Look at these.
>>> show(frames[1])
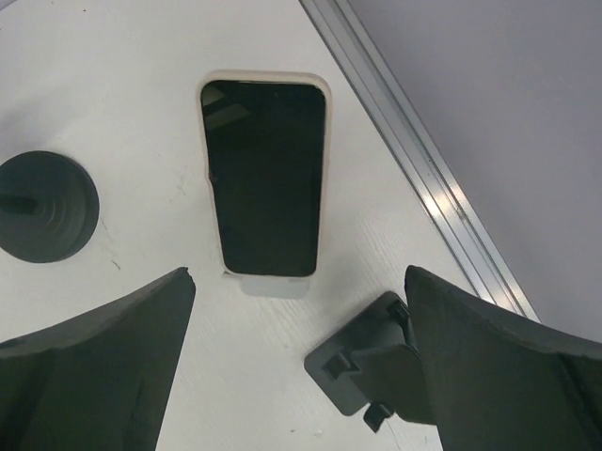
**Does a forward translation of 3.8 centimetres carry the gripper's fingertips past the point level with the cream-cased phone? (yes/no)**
No

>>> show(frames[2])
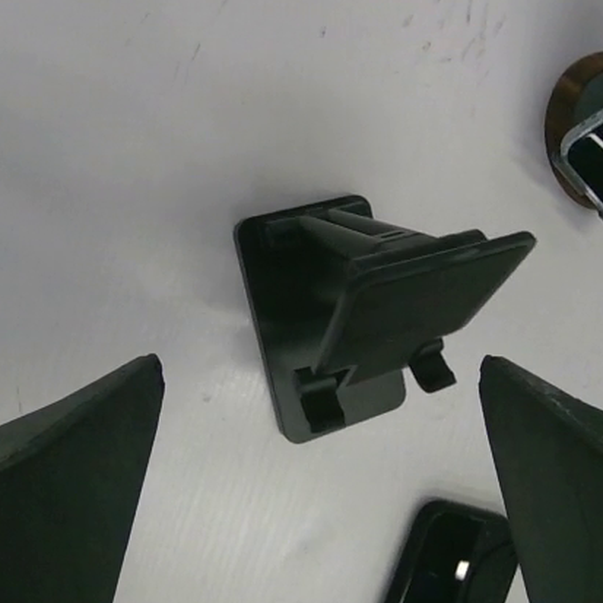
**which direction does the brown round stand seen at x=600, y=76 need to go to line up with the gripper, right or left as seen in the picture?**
left

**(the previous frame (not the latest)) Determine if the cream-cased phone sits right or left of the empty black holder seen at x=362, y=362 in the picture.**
left

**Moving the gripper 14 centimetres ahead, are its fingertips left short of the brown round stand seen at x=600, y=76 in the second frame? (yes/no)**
Yes

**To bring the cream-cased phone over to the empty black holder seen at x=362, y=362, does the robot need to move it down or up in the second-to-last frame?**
down

